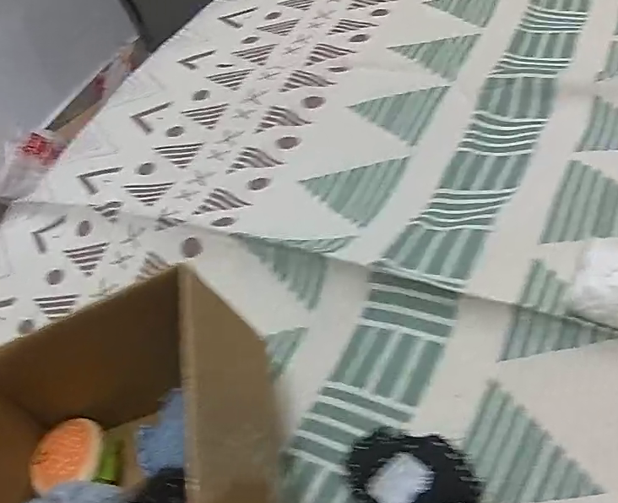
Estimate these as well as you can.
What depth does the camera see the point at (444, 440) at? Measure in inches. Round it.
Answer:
11 in
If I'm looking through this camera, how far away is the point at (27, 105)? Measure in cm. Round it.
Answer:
147 cm
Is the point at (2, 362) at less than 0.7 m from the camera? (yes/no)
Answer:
yes
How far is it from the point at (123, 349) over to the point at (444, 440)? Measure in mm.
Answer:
171 mm
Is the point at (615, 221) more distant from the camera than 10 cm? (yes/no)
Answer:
yes
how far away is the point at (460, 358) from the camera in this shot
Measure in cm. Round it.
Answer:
31 cm
